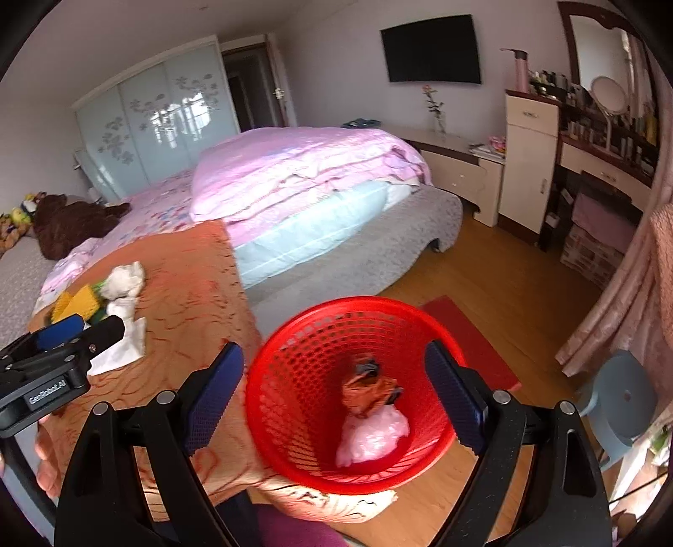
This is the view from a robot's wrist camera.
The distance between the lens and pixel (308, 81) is 281.9 cm.
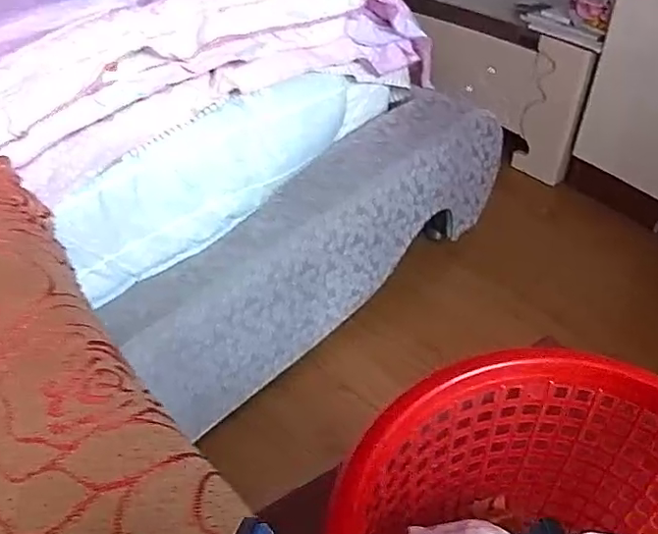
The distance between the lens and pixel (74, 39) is 62.8 cm.
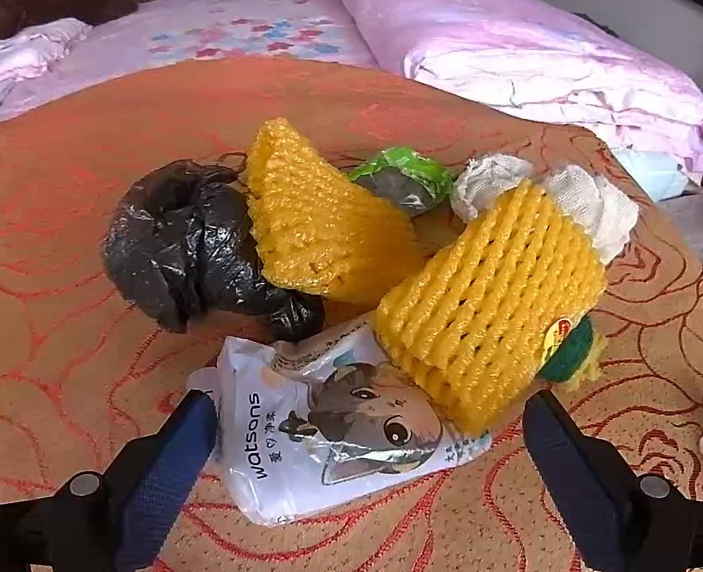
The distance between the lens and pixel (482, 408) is 10.0 cm.
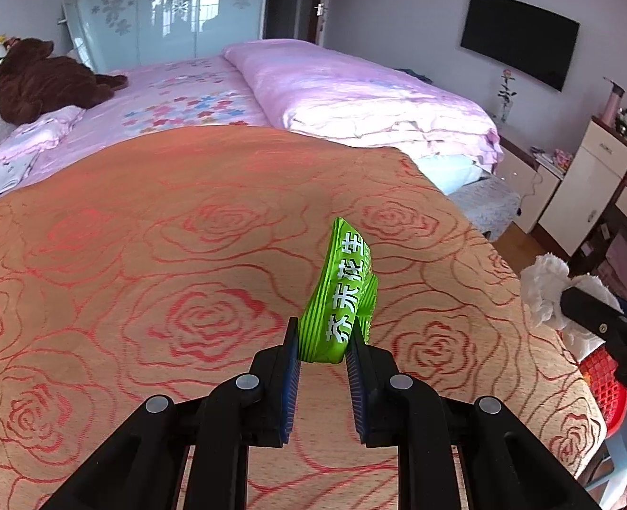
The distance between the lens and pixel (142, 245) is 20.2 cm.
